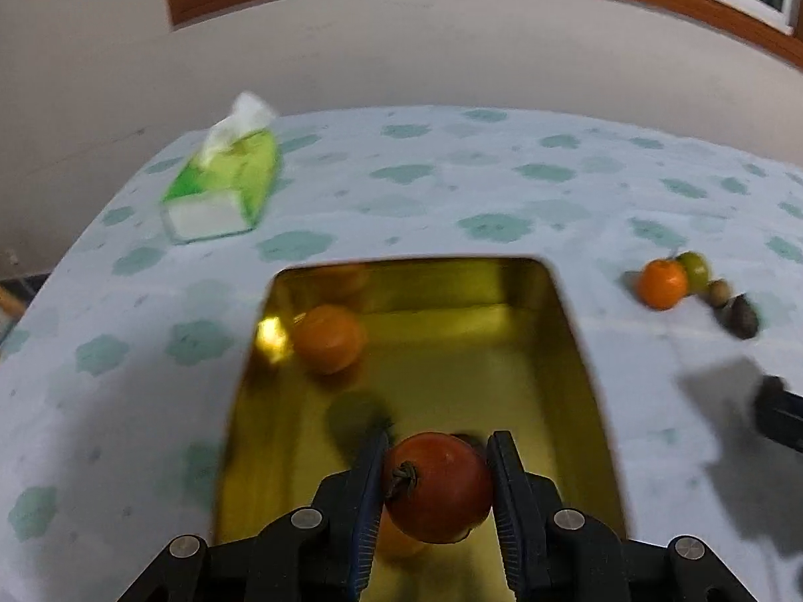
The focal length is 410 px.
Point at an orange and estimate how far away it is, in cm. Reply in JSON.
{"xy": [329, 339], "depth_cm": 23.5}
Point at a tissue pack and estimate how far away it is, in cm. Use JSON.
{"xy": [225, 188], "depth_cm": 32.1}
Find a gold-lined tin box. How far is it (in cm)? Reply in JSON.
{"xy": [573, 344], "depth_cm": 21.1}
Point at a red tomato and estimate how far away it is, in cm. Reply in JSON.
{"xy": [439, 487], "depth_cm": 9.6}
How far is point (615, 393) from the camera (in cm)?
24.1
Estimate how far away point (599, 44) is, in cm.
61.0
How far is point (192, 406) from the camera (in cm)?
23.5
